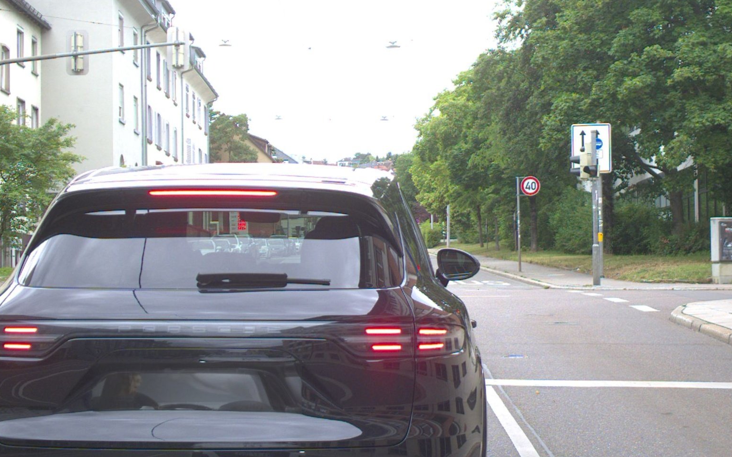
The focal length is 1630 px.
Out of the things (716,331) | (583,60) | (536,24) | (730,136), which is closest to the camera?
(716,331)

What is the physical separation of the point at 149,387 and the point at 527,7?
192 ft

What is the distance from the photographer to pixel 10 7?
60.3m

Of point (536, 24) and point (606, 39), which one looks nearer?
point (606, 39)

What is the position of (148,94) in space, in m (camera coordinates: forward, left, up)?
(74.30, 9.91, 6.07)

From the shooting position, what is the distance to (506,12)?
2477 inches

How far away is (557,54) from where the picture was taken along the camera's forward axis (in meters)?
45.9

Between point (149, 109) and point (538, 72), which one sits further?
point (149, 109)

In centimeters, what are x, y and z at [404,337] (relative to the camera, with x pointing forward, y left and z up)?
(548, -13, -36)

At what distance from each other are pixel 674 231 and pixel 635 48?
12.9 meters

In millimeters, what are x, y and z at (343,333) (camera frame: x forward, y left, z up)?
(5353, 74, -341)

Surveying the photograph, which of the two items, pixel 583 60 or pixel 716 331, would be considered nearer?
pixel 716 331

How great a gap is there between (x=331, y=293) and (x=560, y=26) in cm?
5076

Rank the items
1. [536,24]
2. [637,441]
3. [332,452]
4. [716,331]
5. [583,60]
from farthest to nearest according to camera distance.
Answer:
[536,24]
[583,60]
[716,331]
[637,441]
[332,452]

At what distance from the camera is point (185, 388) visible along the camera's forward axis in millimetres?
5308

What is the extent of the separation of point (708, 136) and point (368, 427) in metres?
38.2

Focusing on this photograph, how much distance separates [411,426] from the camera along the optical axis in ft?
17.6

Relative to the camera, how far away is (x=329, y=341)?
17.5 ft

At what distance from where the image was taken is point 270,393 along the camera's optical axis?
17.4 feet

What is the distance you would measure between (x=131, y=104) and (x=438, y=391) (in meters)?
65.3

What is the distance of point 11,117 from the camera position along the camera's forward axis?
52.1 metres

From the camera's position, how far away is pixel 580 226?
71.4 m

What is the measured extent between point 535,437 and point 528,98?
1781 inches
